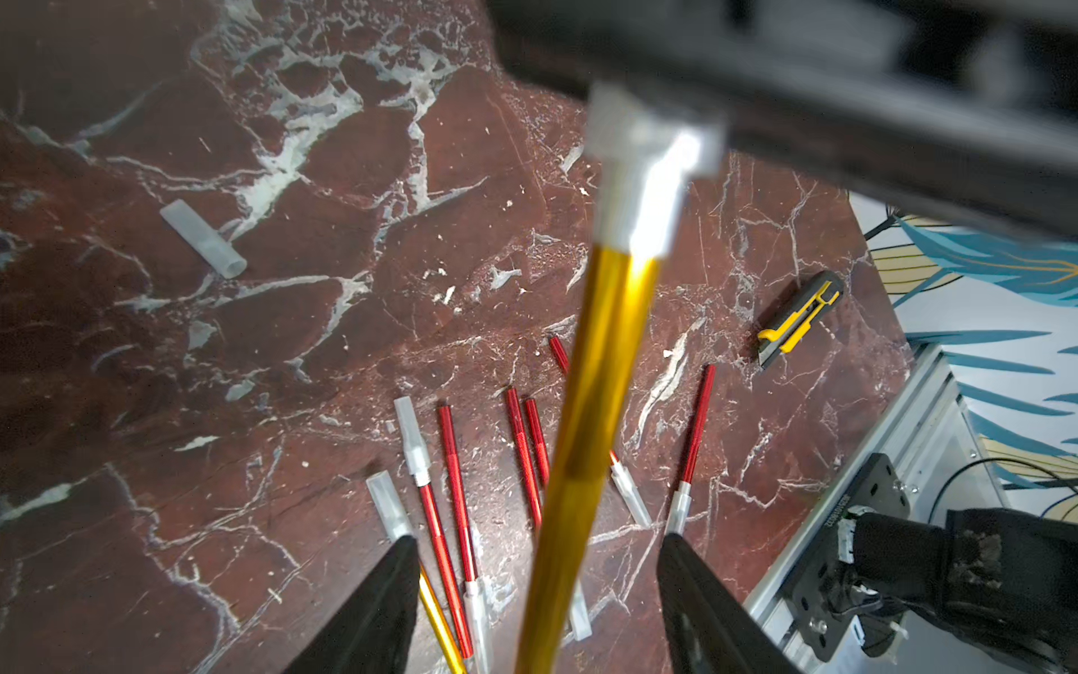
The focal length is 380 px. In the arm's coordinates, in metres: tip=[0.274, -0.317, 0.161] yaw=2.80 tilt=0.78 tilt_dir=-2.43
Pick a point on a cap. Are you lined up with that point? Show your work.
Cap: at (417, 457)
Where the gripper would land if lowered straight down: (432, 473)
Error right in the image ≈ -0.009 m
Error up in the image ≈ 0.008 m
Image right, in the arm's axes = (cos(yaw), sin(yaw)) = (cos(2.80), sin(2.80)) = (-0.942, 0.335)
Image up, in the arm's axes = (-sin(yaw), cos(yaw)) = (-0.335, -0.942)
Move = error right × image right + error up × image up = -0.009 × (-0.942, 0.335) + 0.008 × (-0.335, -0.942) = (0.006, -0.011) m
Target = tip + move = (0.274, -0.317) + (0.006, -0.011) = (0.280, -0.328) m
Length of the move = √(0.006² + (-0.011)²) = 0.013 m
Lined up (within 0.02 m)? 0.013 < 0.02, so yes
